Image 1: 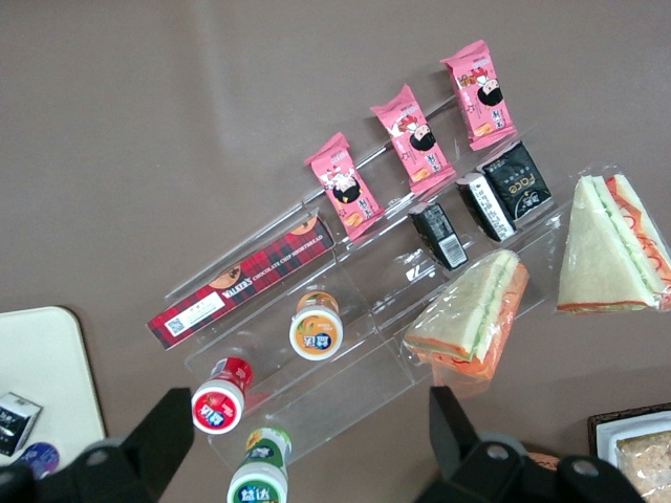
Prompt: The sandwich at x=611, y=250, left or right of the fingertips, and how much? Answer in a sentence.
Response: For the fingers to line up with the sandwich at x=611, y=250, the hand should shift 9.9 in right.

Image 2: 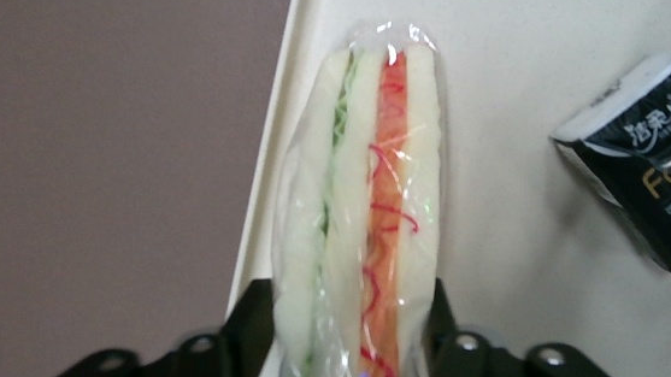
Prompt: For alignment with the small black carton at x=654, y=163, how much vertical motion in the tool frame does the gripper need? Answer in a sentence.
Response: To bring the jaws onto the small black carton at x=654, y=163 vertically in the wrist view, the gripper should travel 1.7 in up.

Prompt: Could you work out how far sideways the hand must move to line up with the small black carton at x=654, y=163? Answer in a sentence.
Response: Lining my fingers up with the small black carton at x=654, y=163 takes a sideways move of 4.4 in right.

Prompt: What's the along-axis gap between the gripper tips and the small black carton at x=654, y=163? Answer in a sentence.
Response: The forward offset of the small black carton at x=654, y=163 from the gripper's fingertips along the approach axis is 0.8 in.

